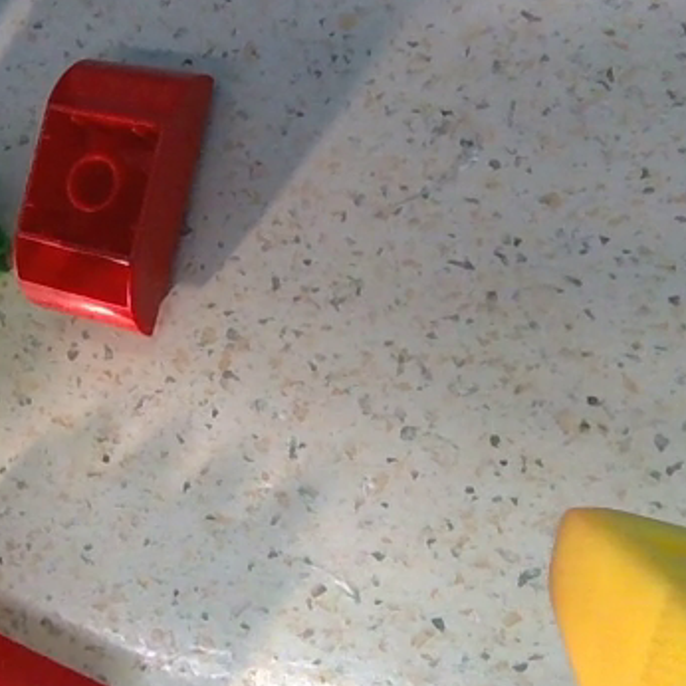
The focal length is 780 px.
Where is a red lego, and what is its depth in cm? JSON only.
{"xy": [110, 193], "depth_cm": 17.4}
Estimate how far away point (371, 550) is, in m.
0.168
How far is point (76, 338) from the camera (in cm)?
19.6
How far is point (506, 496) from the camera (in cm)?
16.1
